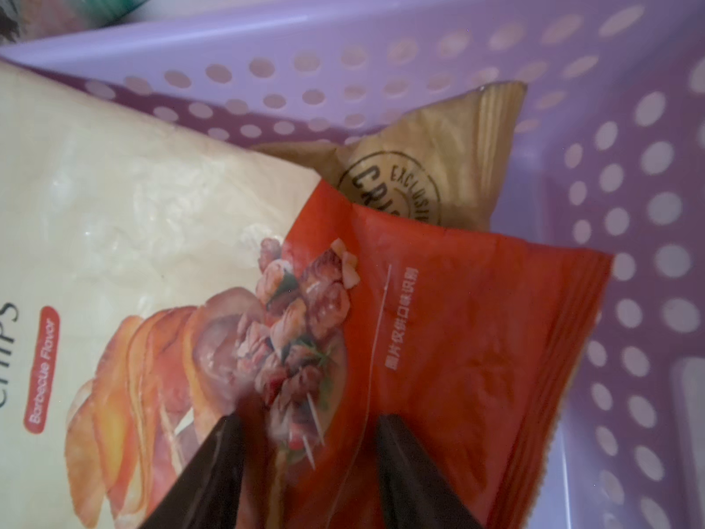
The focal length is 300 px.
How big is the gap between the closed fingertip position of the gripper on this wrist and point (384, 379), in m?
0.026

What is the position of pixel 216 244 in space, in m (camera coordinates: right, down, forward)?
(-0.048, -0.007, 0.100)

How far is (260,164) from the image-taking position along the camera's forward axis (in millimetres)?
99

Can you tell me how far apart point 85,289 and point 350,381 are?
0.101 m

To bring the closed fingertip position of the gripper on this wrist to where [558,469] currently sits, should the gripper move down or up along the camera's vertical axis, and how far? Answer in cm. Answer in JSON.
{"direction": "down", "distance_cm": 3.4}

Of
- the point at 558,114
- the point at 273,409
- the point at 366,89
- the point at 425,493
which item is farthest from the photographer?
the point at 558,114

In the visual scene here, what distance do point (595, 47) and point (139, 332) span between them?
17.2 centimetres

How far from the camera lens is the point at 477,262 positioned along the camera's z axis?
0.333 ft

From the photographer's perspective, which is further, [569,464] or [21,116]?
[569,464]

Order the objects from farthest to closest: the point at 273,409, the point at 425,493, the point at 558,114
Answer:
the point at 558,114, the point at 273,409, the point at 425,493

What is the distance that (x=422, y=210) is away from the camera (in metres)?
0.114

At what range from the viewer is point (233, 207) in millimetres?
98

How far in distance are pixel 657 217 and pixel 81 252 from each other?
0.637 feet

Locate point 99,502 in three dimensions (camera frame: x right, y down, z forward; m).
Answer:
(-0.090, 0.079, 0.095)

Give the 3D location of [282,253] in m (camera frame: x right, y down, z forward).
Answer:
(-0.024, -0.003, 0.098)

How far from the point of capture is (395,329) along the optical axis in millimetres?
101

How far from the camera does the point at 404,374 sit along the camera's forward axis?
0.326ft

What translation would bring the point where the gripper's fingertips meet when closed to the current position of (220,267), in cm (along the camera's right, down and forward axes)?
(-3.5, -4.9, 0.5)

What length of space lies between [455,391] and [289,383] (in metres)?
0.052

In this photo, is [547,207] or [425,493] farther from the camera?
[547,207]

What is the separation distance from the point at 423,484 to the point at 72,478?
0.123 meters

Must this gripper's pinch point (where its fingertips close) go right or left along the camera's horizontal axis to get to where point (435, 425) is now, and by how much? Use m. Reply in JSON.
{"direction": "right", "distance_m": 0.036}

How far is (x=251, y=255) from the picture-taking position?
0.099 metres

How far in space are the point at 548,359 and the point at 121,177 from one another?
153mm

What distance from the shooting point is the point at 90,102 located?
93 millimetres

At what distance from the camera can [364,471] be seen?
94 mm

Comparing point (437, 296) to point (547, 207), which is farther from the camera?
point (547, 207)
